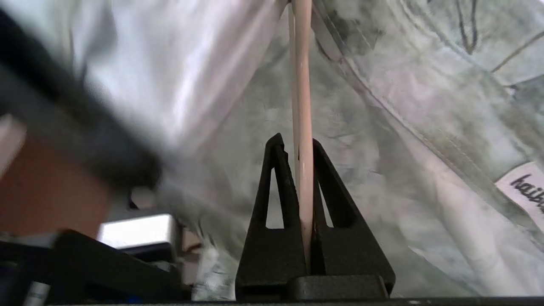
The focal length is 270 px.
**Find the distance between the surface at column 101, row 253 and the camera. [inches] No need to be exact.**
12 inches.

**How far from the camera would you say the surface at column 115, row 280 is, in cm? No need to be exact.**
31 centimeters.

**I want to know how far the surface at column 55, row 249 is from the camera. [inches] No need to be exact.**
10 inches.

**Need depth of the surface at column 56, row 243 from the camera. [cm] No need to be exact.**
25 centimeters.

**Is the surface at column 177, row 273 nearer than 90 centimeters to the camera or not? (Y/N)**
Y.

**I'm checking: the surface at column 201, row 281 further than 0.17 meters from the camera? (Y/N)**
Y.

